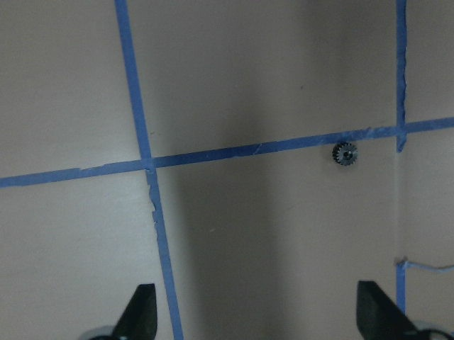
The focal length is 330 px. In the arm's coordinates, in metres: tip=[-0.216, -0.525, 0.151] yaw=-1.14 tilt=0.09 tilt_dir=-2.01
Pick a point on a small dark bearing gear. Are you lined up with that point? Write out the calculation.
Small dark bearing gear: at (344, 151)
Spot straight below the gripper: (233, 200)
Error right in the image ≈ 0.104 m
Error up in the image ≈ 0.046 m
Image right, in the arm's axes = (cos(yaw), sin(yaw)) = (cos(-1.14), sin(-1.14)) = (0.418, -0.909)
Image up, in the arm's axes = (-sin(yaw), cos(yaw)) = (0.909, 0.418)
Move = error right * image right + error up * image up = 0.104 * (0.418, -0.909) + 0.046 * (0.909, 0.418) = (0.085, -0.075) m
New position = tip + move = (-0.216, -0.525) + (0.085, -0.075) = (-0.131, -0.600) m
Distance to move = sqrt(0.085^2 + (-0.075)^2) = 0.113 m
Lined up (within 0.02 m)? 0.113 >= 0.02, so no
